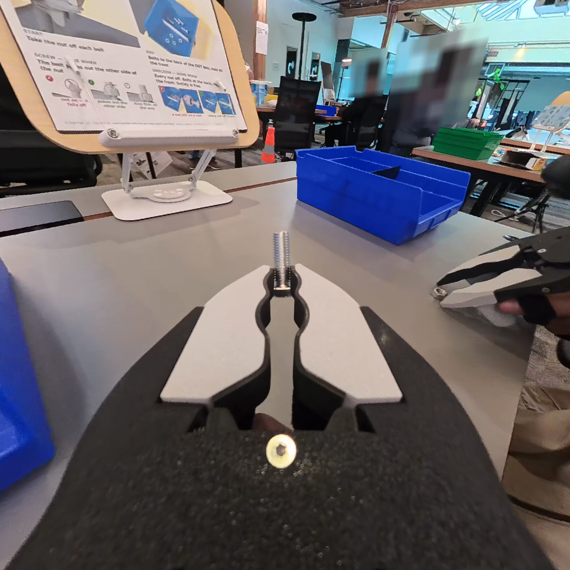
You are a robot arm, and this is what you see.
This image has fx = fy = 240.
**Question:** Depth check: is the point at (115, 160) in front of the point at (19, 401) from the camera's point of view?
A: No
B: Yes
**Answer:** A

**Question:** Depth of the point at (34, 112) from the viewer?
A: 174 mm
B: 285 mm
**Answer:** B

**Question:** Depth-wise, the point at (327, 295) or the point at (13, 369): which comes first?
A: the point at (13, 369)
B: the point at (327, 295)
**Answer:** B

**Question:** Checking: how far is the point at (109, 101) from my camera right now?
A: 1243 mm
B: 326 mm
C: 637 mm
**Answer:** B

**Question:** What depth would a depth sensor at the camera report for the point at (216, 197)?
A: 80 mm
B: 279 mm
C: 521 mm
D: 150 mm
**Answer:** C

